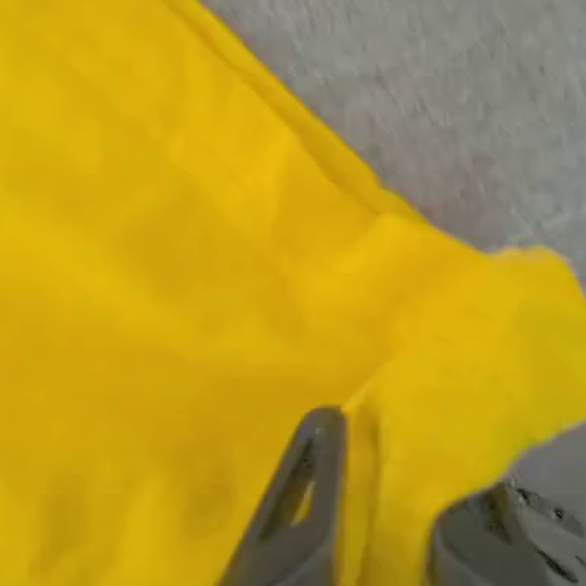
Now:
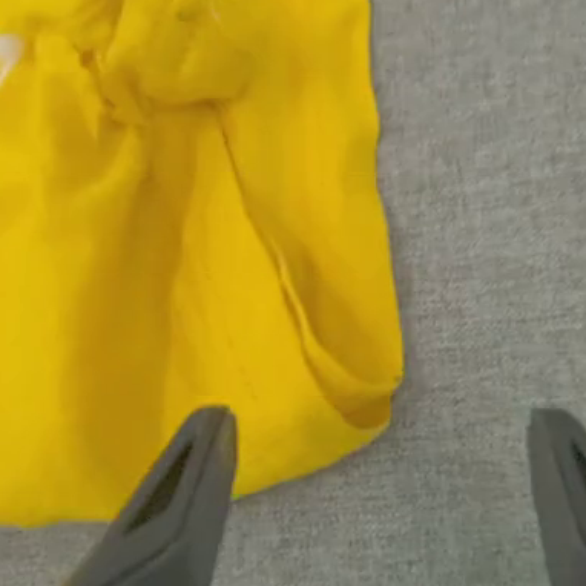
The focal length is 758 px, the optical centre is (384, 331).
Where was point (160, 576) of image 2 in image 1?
on the gripper
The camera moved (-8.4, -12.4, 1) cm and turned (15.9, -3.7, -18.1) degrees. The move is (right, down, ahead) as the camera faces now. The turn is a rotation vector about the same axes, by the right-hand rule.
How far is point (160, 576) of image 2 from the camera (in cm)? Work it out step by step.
Same point in image 1: it moves with the camera, so can't triangulate
Estimated depth: about 7.8 cm
